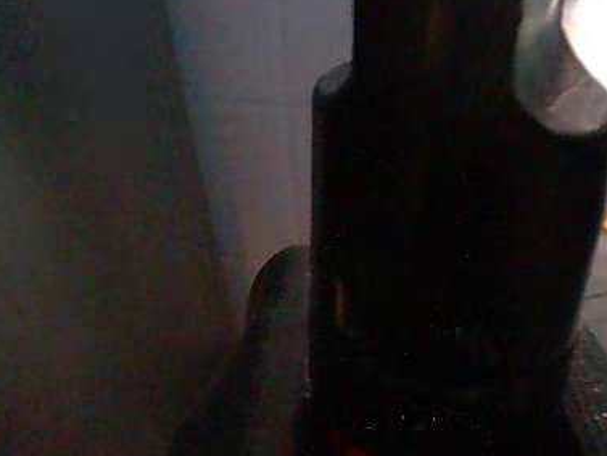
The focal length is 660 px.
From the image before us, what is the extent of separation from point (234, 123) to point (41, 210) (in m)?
0.329

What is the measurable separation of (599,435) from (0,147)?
0.411 m

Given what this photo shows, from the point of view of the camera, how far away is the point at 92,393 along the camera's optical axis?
0.512 metres

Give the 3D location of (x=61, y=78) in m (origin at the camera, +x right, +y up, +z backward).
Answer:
(-0.165, 0.102, -0.465)

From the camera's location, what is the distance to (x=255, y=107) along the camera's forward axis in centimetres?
72.6

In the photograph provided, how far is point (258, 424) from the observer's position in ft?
0.199

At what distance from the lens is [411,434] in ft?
0.195

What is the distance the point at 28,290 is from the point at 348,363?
41.6cm

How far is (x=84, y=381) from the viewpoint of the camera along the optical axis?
19.74 inches

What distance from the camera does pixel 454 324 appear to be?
56 mm

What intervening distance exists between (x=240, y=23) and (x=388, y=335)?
25.89 inches

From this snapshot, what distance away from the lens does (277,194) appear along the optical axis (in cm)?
78.6

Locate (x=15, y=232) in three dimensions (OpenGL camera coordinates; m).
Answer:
(-0.179, -0.003, -0.421)

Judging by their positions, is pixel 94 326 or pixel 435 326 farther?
pixel 94 326

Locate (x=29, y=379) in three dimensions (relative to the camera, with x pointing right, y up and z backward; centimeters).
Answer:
(-17.8, -9.9, -43.8)

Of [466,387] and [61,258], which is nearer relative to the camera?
[466,387]

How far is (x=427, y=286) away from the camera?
2.17 inches

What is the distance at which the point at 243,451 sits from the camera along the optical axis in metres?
0.058
